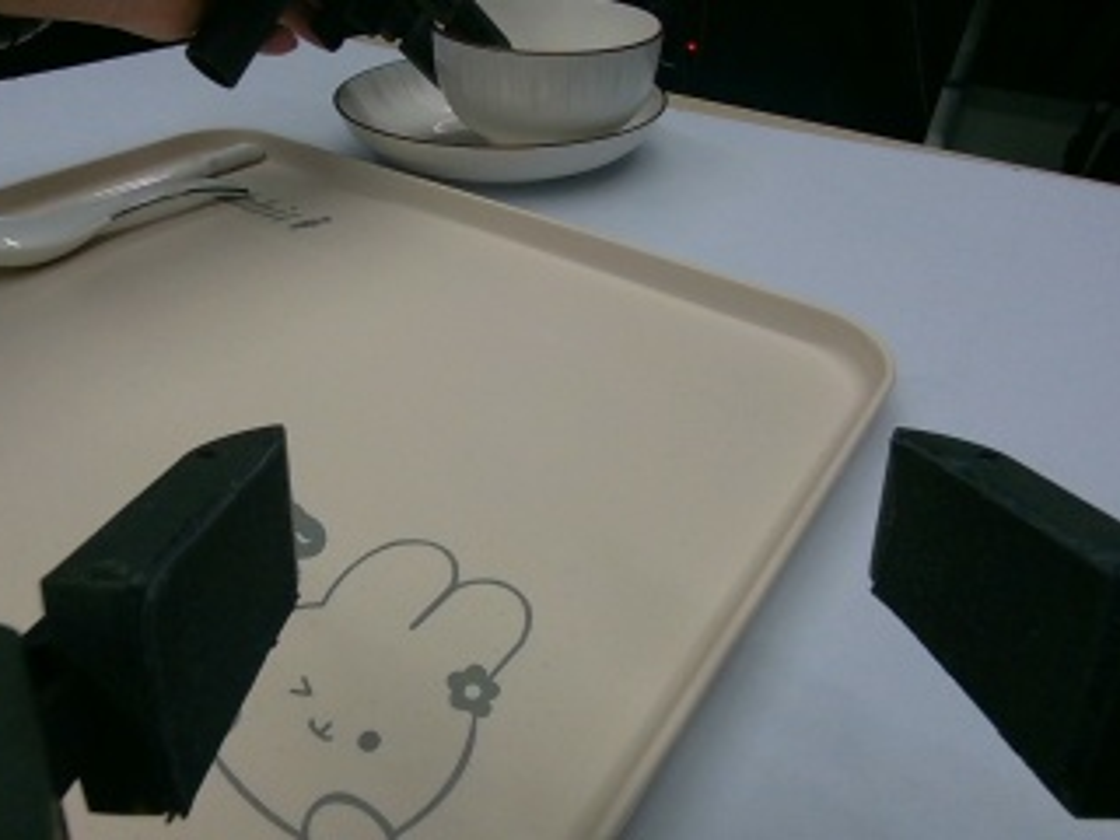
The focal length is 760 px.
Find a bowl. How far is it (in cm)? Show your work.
Location: (554, 89)
Edges: (439, 71), (656, 71)
Size in pixels = 656 - 439 = 217 px
Physical size ≈ 10.5 cm
Depth = focal length · physical size / size in pixels = 760 · 10.5 / 217 = 36.8 cm
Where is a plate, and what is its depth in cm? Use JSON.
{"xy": [502, 166], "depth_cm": 36.0}
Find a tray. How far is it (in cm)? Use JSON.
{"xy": [575, 414], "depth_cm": 24.1}
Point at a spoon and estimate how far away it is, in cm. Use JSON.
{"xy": [19, 239], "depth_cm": 31.1}
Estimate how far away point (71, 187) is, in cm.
36.7
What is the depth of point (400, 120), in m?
0.454
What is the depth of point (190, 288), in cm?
30.5
